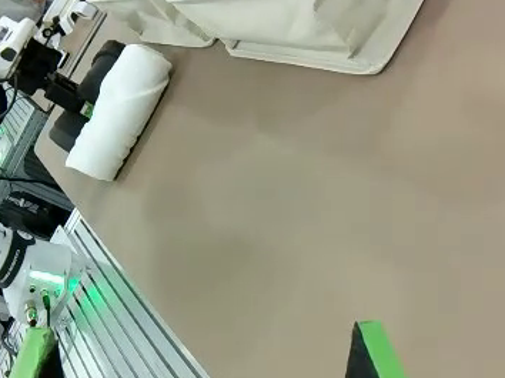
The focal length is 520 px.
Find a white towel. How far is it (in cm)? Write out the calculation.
Position in the image: (131, 89)
Endpoints: (89, 174), (151, 49)
Span in the image = √((151 - 89)² + (174 - 49)²) = 140 px
Physical span ≈ 20.7 cm
Depth = focal length × physical span / span in the image = 520 × 20.7 / 140 = 76.9 cm
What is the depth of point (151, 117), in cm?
76.5
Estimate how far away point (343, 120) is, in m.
0.47
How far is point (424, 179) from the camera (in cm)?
38.0
